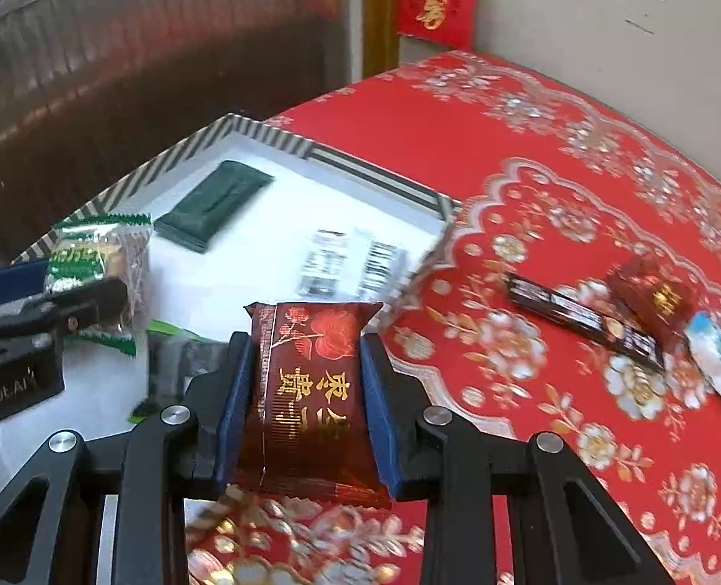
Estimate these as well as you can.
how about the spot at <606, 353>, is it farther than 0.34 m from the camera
No
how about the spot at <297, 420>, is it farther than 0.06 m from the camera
Yes
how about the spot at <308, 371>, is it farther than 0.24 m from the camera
No
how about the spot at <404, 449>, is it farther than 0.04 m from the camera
Yes
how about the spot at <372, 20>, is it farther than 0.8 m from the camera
No
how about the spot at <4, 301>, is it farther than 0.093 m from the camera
Yes
